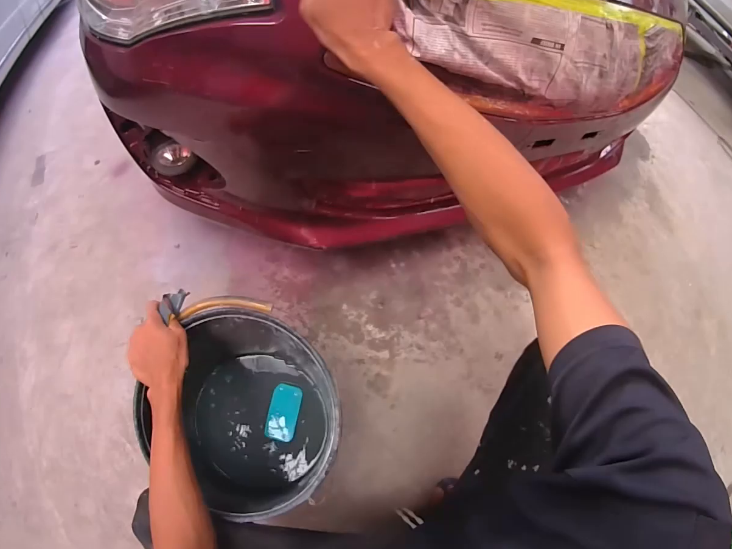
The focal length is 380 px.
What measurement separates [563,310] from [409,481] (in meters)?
0.64

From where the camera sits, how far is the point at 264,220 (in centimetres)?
70.1

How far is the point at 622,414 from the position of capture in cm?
17.1

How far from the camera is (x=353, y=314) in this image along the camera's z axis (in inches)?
34.94

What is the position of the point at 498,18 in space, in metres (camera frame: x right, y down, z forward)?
(0.161, -0.312, 0.360)

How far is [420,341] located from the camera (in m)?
0.87

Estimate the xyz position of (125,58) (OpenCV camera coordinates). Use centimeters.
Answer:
(-34.5, -30.2, 38.5)

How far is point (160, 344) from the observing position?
46.0 cm

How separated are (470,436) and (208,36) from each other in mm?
885

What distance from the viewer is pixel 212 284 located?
0.89 meters

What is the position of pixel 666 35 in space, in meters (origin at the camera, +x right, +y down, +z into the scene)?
(0.584, -0.464, 0.437)

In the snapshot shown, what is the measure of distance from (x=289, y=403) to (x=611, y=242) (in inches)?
43.50

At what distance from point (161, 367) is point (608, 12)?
32.19 inches

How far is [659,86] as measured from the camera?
1.858ft

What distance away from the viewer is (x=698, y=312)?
1022 millimetres

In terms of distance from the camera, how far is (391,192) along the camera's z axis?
0.66 m

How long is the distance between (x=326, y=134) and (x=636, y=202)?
1260 mm

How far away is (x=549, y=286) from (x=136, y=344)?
52.0cm
